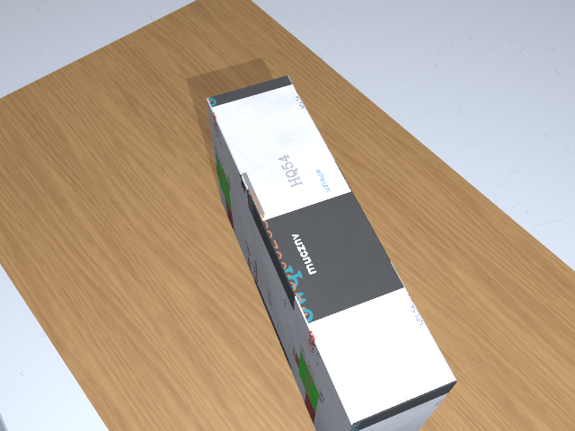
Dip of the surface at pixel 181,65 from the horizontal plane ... 0°
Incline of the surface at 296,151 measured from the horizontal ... 0°
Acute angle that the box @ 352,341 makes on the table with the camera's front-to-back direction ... 23°
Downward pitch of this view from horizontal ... 58°
